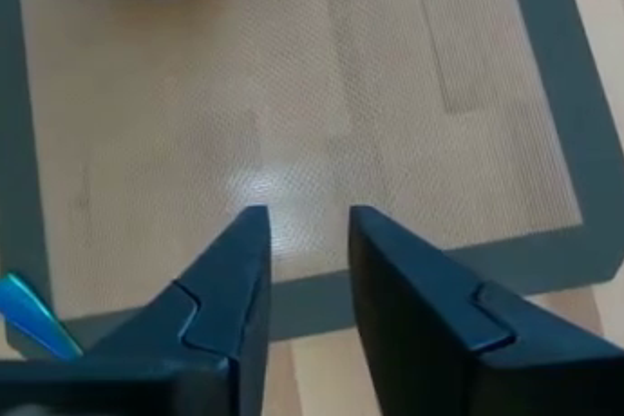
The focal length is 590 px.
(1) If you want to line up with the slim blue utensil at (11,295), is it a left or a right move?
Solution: left
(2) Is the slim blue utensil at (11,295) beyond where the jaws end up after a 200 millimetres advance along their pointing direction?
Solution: no
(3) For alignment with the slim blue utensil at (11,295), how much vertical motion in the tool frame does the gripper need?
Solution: down: 115 millimetres
